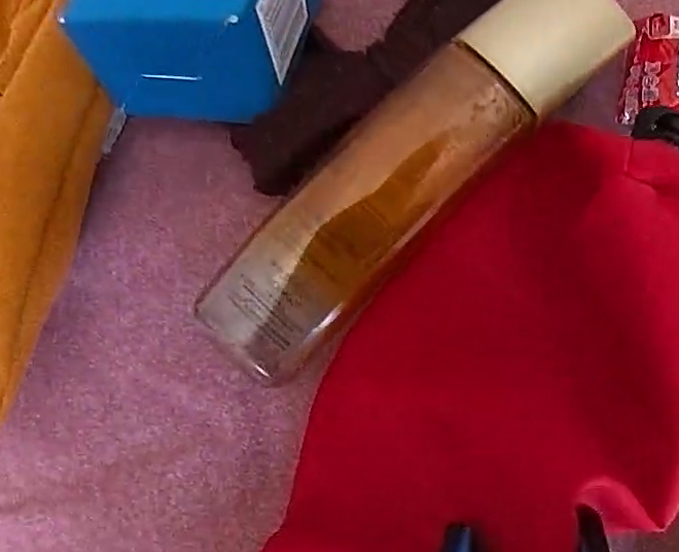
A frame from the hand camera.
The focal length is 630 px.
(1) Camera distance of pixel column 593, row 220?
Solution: 0.111 metres
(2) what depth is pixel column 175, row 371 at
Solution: 0.153 metres
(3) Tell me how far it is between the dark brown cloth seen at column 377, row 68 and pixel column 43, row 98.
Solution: 0.080 metres
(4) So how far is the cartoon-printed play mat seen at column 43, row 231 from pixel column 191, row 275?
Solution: not in this picture
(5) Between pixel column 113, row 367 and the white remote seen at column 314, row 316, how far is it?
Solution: not in the image
